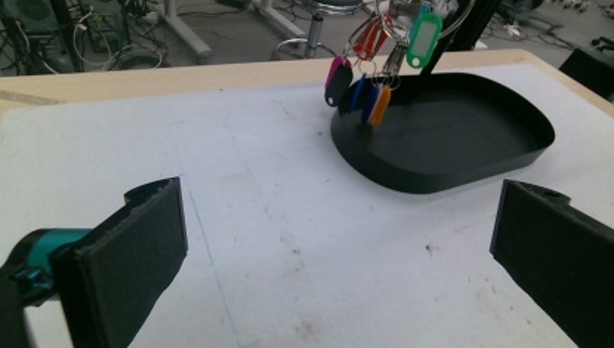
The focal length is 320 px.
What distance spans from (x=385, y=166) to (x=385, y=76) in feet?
0.334

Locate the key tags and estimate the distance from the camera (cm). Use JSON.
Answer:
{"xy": [364, 46], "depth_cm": 30.5}

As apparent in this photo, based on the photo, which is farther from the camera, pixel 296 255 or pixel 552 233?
pixel 296 255

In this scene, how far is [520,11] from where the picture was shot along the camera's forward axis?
125.75 inches

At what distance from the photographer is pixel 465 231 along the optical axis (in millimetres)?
293

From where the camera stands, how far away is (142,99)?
322mm

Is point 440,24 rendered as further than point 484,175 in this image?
No

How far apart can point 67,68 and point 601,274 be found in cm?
158.3

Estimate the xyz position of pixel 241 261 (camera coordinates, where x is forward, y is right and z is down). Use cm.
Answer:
(23.1, -4.7, 6.3)

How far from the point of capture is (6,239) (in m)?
0.209

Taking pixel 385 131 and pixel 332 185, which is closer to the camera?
pixel 332 185

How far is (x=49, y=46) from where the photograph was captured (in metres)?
1.164

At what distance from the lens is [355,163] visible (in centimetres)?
31.4

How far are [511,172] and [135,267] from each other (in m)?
0.406

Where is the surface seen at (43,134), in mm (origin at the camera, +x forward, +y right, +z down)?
(270, -224, -34)

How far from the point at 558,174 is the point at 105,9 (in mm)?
1621

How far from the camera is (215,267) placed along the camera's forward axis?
0.737ft

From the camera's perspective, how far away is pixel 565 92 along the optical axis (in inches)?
21.83
